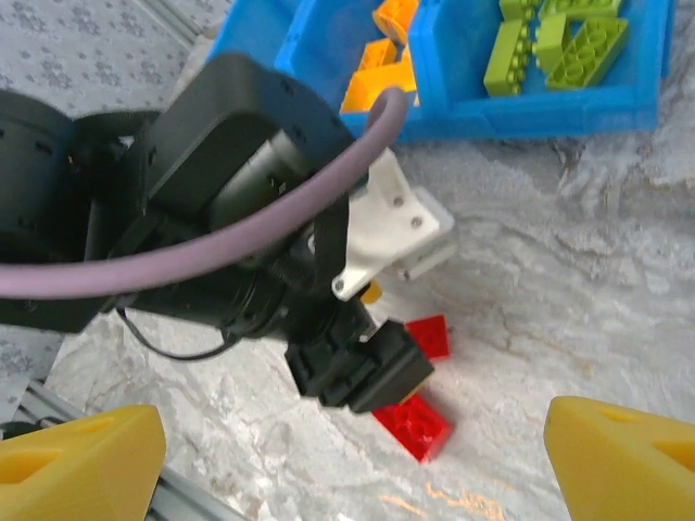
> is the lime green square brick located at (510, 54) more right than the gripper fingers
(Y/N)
Y
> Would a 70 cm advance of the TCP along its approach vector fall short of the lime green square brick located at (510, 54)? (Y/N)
N
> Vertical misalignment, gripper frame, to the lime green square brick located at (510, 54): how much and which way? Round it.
up by 8 cm
